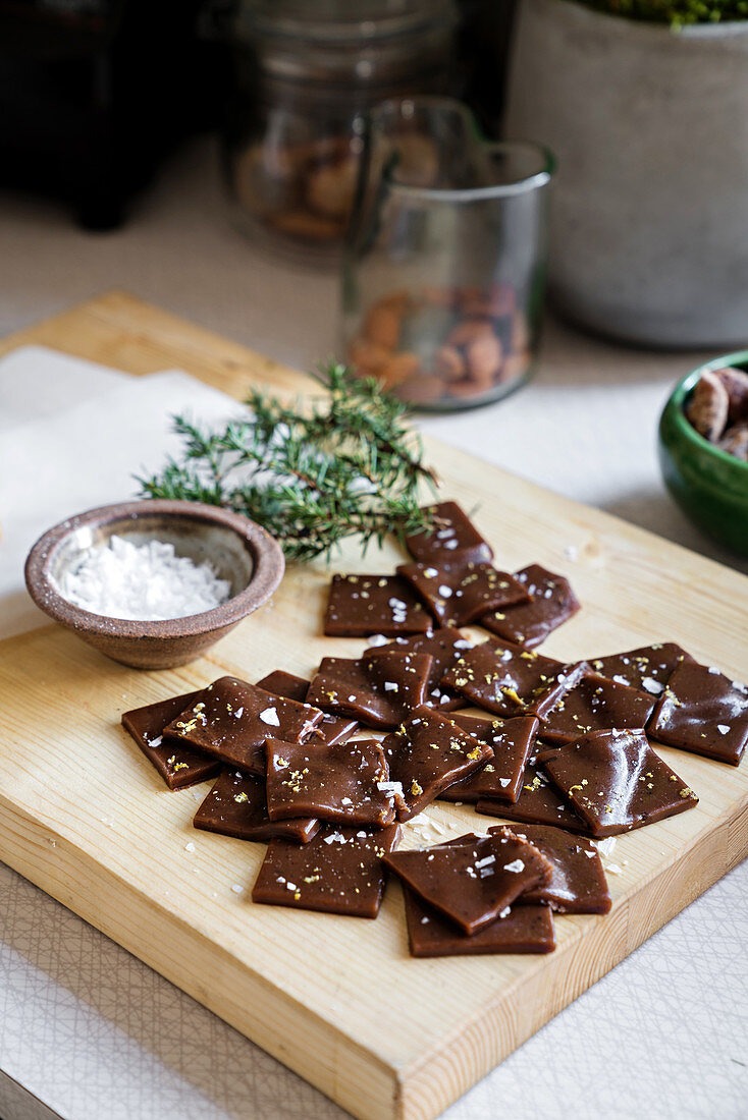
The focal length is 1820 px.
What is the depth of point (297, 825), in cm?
46.9
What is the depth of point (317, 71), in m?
0.76
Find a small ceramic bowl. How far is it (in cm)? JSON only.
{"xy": [188, 539], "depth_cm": 54.7}
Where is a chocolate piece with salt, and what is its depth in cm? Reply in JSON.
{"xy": [471, 876], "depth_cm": 45.6}
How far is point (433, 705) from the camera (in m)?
0.52
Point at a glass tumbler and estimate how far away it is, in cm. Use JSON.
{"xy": [445, 256], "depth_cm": 69.1}
